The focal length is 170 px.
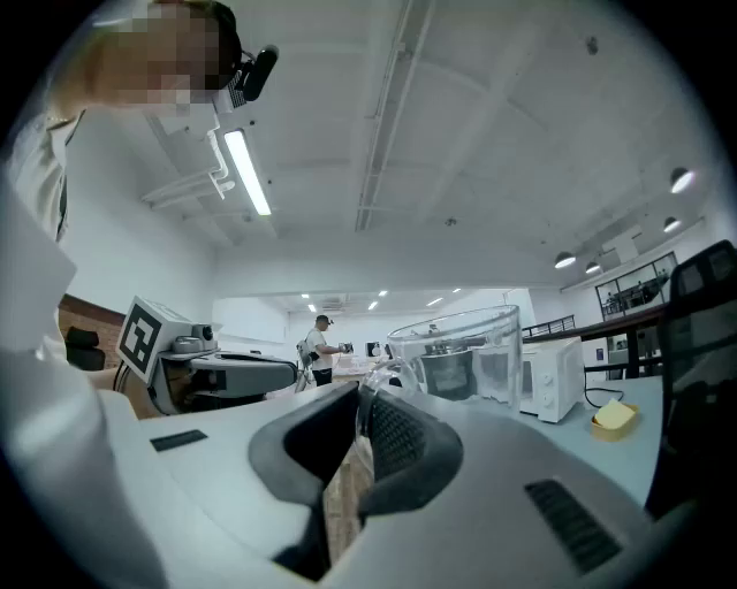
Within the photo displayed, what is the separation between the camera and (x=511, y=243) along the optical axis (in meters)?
3.78

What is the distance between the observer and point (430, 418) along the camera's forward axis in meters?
0.07

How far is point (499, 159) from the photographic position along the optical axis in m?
1.97

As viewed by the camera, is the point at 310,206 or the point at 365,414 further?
the point at 310,206

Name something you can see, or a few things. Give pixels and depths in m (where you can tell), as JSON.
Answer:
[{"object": "cup", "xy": [461, 350]}, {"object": "person", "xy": [313, 345], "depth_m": 2.060}, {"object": "microwave", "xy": [551, 374]}]

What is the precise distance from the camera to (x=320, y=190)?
93.70 inches

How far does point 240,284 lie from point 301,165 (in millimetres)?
2282

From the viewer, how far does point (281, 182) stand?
82.04 inches

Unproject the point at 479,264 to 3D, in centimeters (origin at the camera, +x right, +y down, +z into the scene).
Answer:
(255.0, -66.1, 355.8)

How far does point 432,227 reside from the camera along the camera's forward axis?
3540 mm

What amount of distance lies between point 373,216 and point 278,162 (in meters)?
1.92

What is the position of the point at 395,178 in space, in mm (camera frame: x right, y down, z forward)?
(439, -1815, 2464)

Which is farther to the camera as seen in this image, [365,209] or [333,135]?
[365,209]

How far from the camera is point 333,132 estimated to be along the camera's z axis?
5.191ft

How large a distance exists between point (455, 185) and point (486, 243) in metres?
1.84

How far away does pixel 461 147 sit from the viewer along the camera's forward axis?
1897 mm

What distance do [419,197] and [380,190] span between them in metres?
0.78

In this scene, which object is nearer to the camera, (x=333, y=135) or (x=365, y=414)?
(x=365, y=414)
